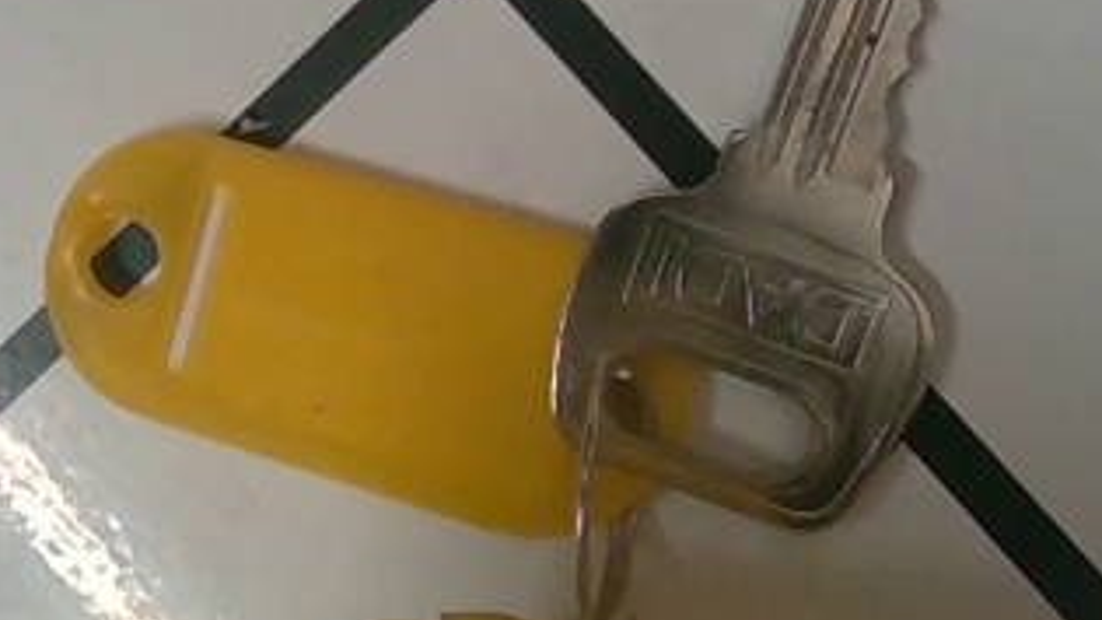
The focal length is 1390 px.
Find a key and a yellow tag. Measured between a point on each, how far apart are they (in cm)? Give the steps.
Key: pixel (757, 274), depth ≈ 9.6 cm
Yellow tag: pixel (337, 320), depth ≈ 10.2 cm
Gap across the image ≈ 3.0 cm
Depth gap = 10.2 - 9.6 = 0.6 cm
Distance = sqrt(gap across the image^2 + depth gap^2) = sqrt(3.0^2 + 0.6^2) = 3.1 cm
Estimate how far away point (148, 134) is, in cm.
10.6
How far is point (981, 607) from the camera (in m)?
0.096
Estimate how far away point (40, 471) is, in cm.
11.0
